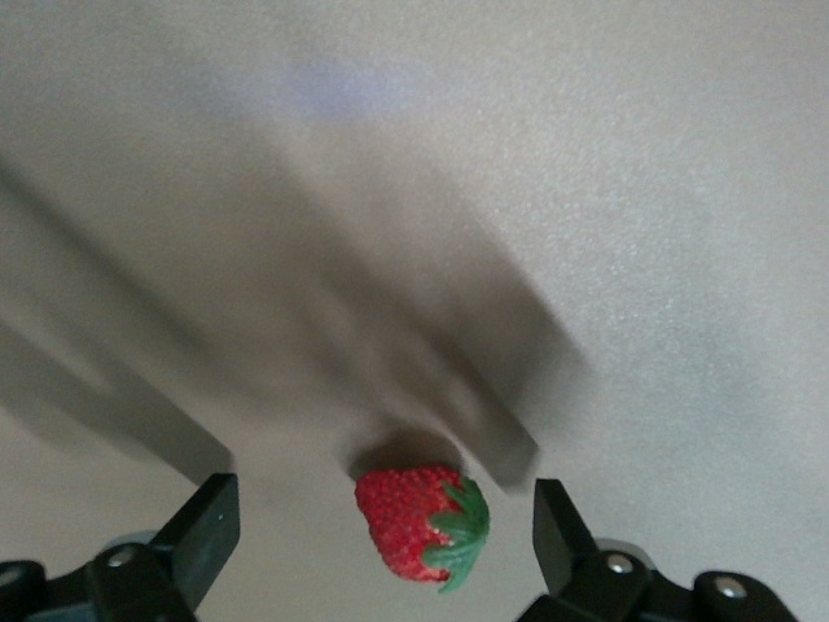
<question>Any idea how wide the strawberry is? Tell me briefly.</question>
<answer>Best guess: 33 mm.</answer>
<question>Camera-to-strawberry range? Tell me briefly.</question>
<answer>137 mm from the camera.</answer>
